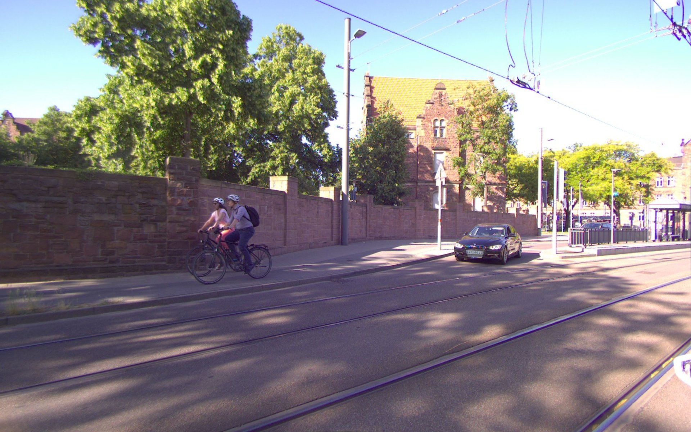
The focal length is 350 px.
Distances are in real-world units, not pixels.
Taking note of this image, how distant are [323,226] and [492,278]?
8437 mm

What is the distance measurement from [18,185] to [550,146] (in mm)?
67250

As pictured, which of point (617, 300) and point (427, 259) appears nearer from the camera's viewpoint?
point (617, 300)

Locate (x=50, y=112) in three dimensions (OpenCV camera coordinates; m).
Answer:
(-50.84, -17.40, 60.51)

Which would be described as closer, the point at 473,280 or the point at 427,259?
the point at 473,280

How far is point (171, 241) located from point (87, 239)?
1.67 metres

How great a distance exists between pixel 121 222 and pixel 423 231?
19877 millimetres

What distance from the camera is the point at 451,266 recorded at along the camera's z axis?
1123cm

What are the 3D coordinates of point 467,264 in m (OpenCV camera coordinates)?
(3.97, 1.46, 11.75)

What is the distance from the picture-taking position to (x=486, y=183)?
146ft

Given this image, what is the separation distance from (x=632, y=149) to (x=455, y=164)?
26551mm

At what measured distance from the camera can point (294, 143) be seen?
3295 centimetres

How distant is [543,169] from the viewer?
5421cm

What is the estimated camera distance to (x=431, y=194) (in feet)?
143

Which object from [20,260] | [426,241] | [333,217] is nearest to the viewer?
[20,260]

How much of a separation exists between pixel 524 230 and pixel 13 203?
1470 inches

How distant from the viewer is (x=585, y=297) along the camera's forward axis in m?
7.01

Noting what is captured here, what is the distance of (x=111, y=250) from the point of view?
8.16 m

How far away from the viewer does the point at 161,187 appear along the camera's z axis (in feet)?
28.5

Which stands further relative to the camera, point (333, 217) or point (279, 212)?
point (333, 217)

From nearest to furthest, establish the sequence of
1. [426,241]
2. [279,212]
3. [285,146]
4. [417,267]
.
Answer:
[417,267] → [279,212] → [426,241] → [285,146]

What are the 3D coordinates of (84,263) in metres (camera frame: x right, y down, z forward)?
(-5.86, 0.96, 7.87)

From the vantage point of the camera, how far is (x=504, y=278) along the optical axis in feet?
30.5
